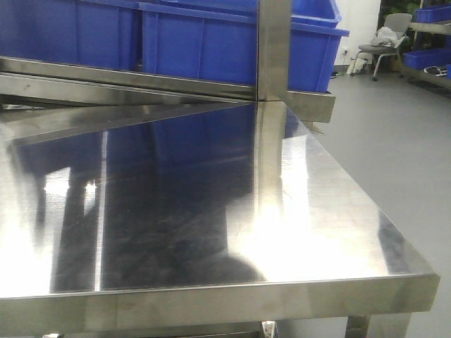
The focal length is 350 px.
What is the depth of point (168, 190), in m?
0.399
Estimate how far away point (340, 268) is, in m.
0.275
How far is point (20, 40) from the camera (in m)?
0.849
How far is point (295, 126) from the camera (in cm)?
91.5
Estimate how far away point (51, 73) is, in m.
0.763
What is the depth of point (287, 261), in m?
0.283
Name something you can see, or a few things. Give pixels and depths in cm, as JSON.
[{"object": "stainless steel shelf post", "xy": [275, 17], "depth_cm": 70.7}, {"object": "tilted blue bin on top", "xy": [330, 16], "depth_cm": 83.2}]
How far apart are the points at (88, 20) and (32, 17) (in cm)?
13.3
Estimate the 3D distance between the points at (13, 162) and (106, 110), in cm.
26.7
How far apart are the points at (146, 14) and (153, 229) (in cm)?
61.3
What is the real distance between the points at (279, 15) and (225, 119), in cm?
27.1
